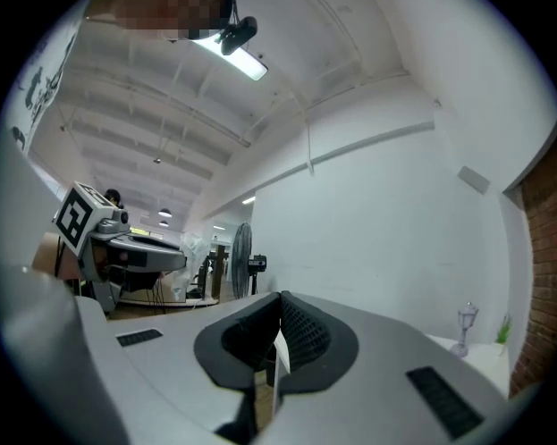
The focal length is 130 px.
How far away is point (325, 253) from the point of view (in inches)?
48.02

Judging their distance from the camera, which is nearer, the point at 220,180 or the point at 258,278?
the point at 258,278

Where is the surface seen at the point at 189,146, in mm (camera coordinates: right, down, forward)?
(-2444, -2084, 2996)

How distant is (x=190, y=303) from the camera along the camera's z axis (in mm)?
2194

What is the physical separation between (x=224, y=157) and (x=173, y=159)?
5.735 ft

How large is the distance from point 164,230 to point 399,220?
8108 mm

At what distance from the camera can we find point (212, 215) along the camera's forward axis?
13.549ft

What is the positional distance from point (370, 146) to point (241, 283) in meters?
1.884

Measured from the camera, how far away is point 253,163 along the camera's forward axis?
2.608 meters

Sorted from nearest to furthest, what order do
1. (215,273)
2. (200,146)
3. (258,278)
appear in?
(258,278) → (215,273) → (200,146)

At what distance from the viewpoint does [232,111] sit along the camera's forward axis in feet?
7.474

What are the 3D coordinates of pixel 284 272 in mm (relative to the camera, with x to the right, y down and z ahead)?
(72, 584, 1501)

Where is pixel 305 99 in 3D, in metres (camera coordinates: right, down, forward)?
(0.447, -2.067, 1.771)

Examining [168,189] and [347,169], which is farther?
[168,189]

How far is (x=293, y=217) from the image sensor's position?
1.613 metres

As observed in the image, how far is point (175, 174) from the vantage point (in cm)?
412.3

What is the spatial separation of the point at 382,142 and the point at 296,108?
1826 millimetres

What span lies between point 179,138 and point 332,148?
384.6cm

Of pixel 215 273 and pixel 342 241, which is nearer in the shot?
pixel 342 241

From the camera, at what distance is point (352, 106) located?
1.254 m

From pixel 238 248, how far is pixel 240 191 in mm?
1759

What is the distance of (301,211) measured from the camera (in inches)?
60.84

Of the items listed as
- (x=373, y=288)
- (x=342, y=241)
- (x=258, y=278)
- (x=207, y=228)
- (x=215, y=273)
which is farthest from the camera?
(x=207, y=228)
